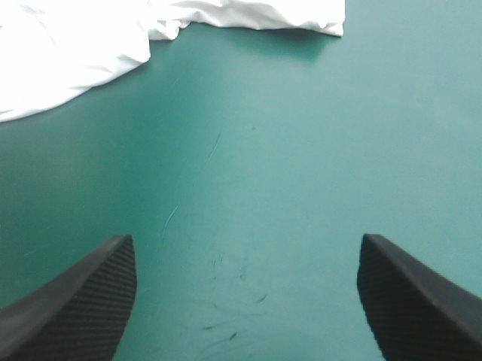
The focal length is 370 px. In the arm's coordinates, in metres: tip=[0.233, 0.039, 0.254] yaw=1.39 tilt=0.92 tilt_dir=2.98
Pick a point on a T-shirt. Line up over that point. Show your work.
T-shirt: at (68, 44)
Going straight down, the gripper lands at: (246, 336)
Offset right in the image ≈ -0.187 m
Offset up in the image ≈ 0.273 m
Image right, in the arm's axes = (cos(yaw), sin(yaw)) = (cos(1.39), sin(1.39)) = (0.180, 0.984)
Image up, in the arm's axes = (-sin(yaw), cos(yaw)) = (-0.984, 0.180)
Move = offset right * image right + offset up * image up = -0.187 * (0.180, 0.984) + 0.273 * (-0.984, 0.180) = (-0.302, -0.135) m
Goal = tip + move = (0.233, 0.039) + (-0.302, -0.135) = (-0.069, -0.096) m
Distance to move = sqrt((-0.302)^2 + (-0.135)^2) = 0.331 m
Lined up already (within 0.02 m)? 0.331 >= 0.02, so no
